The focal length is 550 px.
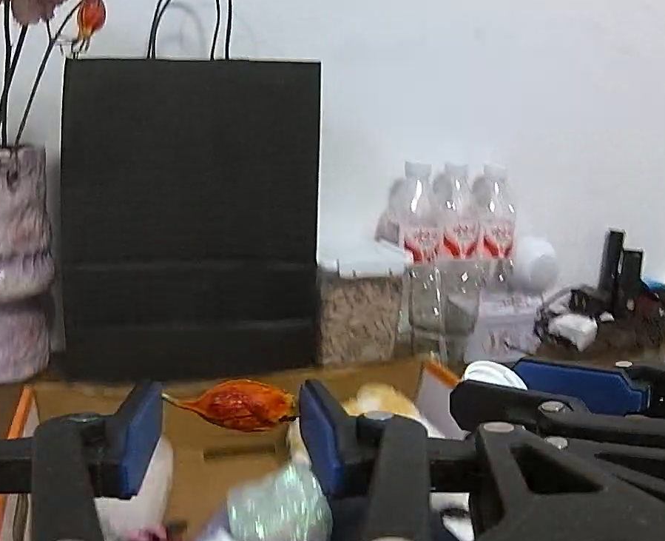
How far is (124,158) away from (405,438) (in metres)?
0.465

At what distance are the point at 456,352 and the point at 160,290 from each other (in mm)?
343

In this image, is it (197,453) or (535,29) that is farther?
(535,29)

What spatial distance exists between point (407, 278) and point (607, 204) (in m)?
0.460

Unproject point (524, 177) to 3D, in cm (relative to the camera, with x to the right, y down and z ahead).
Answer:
(28.7, -13.4, 77.8)

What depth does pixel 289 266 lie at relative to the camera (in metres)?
0.562

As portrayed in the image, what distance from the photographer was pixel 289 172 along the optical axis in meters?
0.537

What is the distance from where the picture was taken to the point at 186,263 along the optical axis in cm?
53.2

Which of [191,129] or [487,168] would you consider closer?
[191,129]

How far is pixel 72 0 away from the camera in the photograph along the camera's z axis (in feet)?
1.704

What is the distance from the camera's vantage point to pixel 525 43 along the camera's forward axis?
0.726 m

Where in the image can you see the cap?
(490, 377)

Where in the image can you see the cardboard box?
(105,400)

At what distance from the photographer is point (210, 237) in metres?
0.534

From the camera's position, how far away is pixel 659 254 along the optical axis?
929mm

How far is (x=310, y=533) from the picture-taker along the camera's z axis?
0.956ft

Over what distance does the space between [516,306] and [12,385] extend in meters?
0.595

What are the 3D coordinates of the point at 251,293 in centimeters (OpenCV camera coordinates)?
(-8.2, 2.3, 55.9)
